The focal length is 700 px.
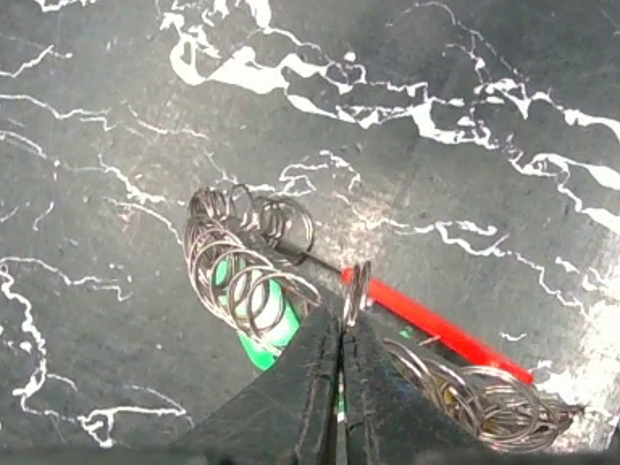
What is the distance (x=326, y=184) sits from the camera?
27.1 centimetres

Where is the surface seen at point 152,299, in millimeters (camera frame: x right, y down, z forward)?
(-60, 26, 273)

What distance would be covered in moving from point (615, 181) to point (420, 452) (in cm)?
21.0

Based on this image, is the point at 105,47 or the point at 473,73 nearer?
the point at 473,73

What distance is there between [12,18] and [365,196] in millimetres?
175

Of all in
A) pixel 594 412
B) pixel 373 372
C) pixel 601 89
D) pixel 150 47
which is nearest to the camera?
pixel 373 372

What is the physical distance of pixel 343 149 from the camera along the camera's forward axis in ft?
0.895

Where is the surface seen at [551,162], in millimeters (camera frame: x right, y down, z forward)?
(91, -26, 258)

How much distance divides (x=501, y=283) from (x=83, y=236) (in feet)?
0.539

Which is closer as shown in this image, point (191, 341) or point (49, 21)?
point (191, 341)

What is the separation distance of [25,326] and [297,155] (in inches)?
4.98

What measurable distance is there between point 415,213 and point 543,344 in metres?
0.067

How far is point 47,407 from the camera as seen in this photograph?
0.890 feet

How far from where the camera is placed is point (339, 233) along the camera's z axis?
10.48 inches

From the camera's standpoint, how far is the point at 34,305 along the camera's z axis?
11.05 inches

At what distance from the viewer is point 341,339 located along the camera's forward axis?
123 millimetres

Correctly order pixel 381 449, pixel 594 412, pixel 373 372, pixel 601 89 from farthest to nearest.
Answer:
pixel 601 89
pixel 594 412
pixel 373 372
pixel 381 449

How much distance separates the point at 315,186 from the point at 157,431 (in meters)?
0.110

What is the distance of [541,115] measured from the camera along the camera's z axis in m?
0.263

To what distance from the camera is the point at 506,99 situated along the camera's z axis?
26.6 centimetres

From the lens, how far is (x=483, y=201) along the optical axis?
10.22 inches

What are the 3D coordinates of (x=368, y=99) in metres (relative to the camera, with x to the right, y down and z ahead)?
(0.024, -0.052, 0.275)

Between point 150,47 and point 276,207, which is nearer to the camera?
point 276,207
